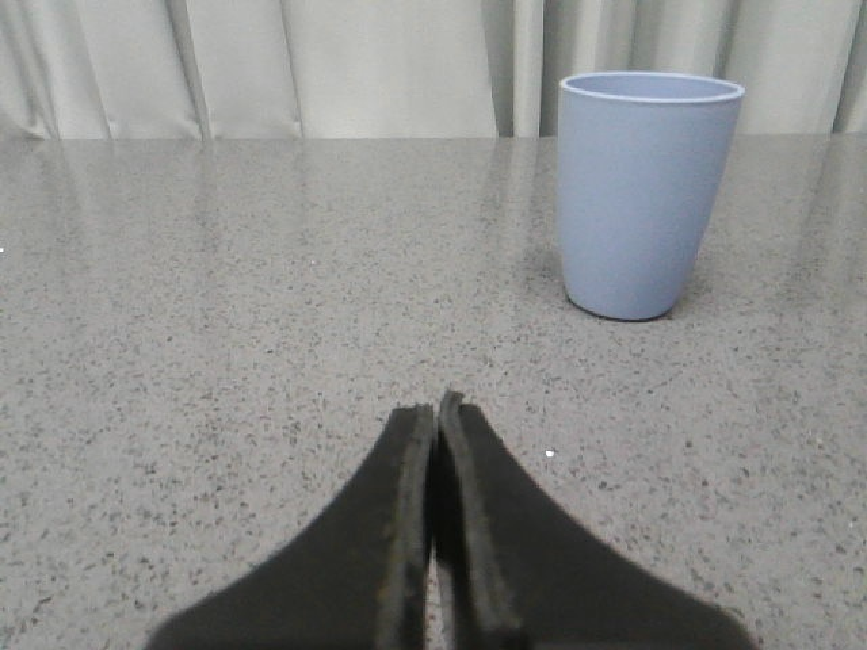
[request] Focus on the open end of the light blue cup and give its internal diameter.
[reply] About 2.9 inches.
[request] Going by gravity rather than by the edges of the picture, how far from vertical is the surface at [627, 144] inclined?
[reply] About 9 degrees.
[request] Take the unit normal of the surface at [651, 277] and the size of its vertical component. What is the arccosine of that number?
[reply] About 81 degrees.
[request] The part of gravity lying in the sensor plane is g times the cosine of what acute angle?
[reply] About 29 degrees.
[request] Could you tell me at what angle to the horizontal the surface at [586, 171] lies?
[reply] About 80 degrees.
